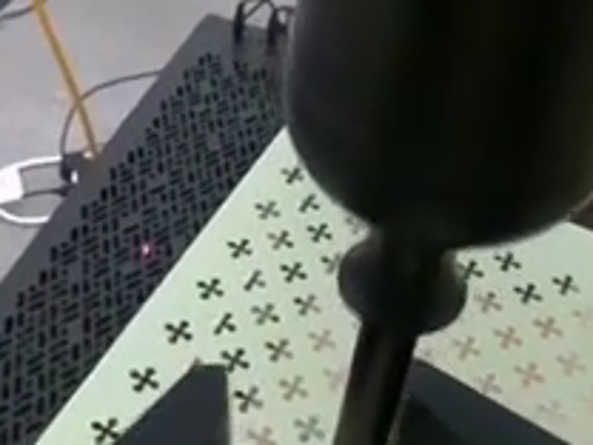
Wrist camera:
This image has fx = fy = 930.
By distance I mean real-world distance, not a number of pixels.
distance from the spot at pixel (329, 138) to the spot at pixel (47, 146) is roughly 1707 millimeters
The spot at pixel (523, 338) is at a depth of 233 millimeters.
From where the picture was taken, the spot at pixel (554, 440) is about 84 millimeters away.
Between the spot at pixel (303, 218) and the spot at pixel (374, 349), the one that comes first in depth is the spot at pixel (374, 349).
